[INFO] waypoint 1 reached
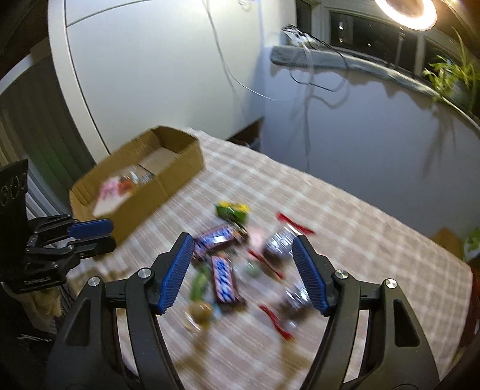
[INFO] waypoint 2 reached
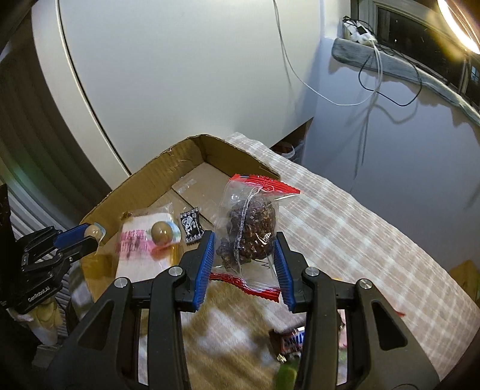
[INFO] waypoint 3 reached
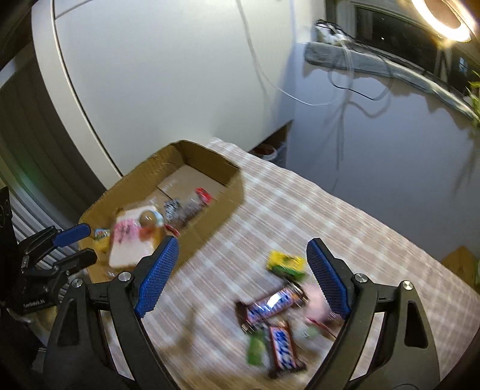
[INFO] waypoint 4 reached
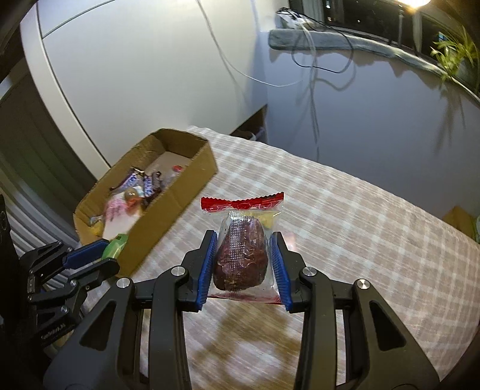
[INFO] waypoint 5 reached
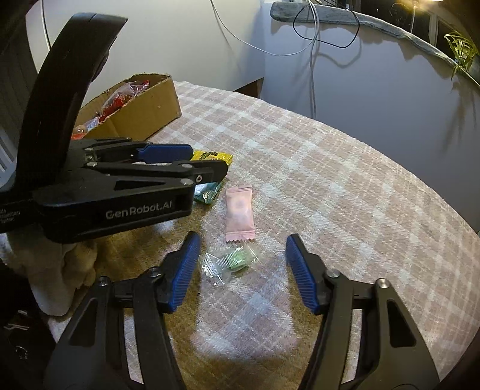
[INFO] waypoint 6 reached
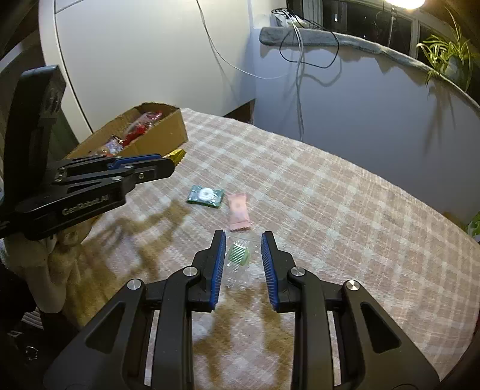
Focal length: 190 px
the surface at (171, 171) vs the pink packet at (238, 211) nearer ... the surface at (171, 171)
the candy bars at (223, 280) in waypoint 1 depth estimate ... 189 millimetres
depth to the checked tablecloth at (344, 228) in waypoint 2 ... 219 millimetres
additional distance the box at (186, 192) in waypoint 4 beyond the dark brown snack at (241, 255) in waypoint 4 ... 176 millimetres
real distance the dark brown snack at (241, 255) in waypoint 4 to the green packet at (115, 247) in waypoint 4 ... 126 millimetres
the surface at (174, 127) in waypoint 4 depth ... 432 millimetres
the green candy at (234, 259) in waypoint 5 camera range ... 119 millimetres
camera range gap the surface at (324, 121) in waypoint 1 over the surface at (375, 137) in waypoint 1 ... 113 millimetres
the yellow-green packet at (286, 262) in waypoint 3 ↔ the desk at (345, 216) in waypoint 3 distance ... 120 millimetres
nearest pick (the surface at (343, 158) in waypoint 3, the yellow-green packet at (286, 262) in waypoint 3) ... the yellow-green packet at (286, 262) in waypoint 3
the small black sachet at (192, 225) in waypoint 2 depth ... 234 millimetres
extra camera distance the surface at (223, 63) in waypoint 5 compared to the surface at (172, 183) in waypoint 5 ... 377 millimetres
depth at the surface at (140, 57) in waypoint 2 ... 175 millimetres
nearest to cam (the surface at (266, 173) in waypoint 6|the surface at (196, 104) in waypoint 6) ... the surface at (266, 173) in waypoint 6
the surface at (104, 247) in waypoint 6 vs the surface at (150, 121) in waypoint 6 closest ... the surface at (104, 247) in waypoint 6
